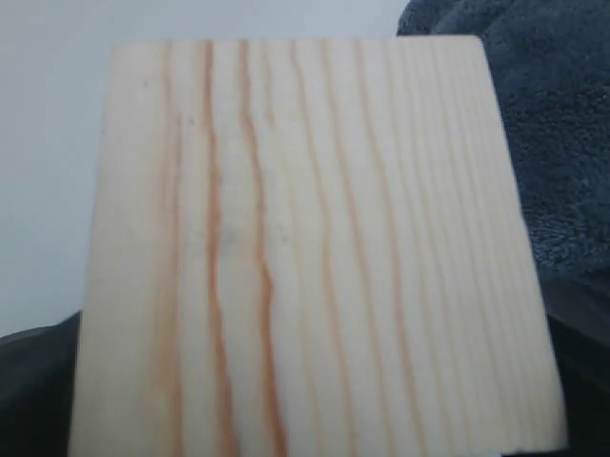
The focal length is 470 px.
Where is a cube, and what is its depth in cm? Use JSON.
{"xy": [305, 257], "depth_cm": 7.0}
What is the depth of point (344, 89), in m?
0.078
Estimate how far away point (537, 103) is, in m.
0.185
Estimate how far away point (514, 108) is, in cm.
19.3
